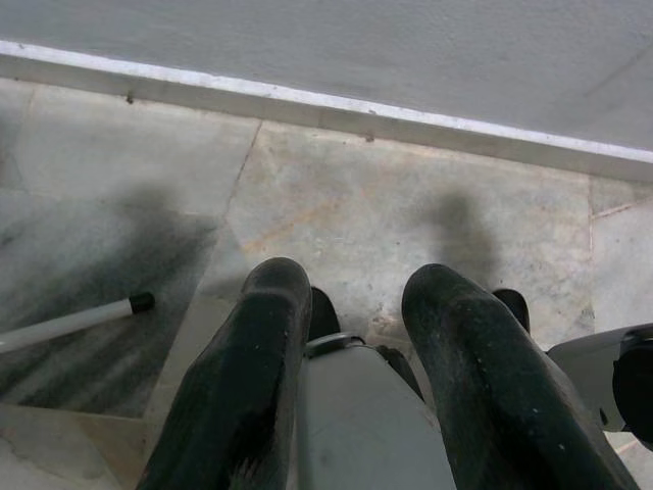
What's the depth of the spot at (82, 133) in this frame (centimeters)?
The spot at (82, 133) sits 65.3 centimeters from the camera.
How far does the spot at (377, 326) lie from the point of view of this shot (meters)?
Relative to the camera, the spot at (377, 326) sits at a depth of 0.651 meters.
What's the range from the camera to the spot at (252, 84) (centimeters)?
In this image, the depth of the spot at (252, 84) is roughly 58.2 centimeters.
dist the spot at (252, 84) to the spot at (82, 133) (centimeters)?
As the crow flies, the spot at (252, 84) to the spot at (82, 133) is 29.4 centimeters.
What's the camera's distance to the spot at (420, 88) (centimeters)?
Relative to the camera, the spot at (420, 88) sits at a depth of 53.1 centimeters.
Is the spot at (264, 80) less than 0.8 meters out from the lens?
yep
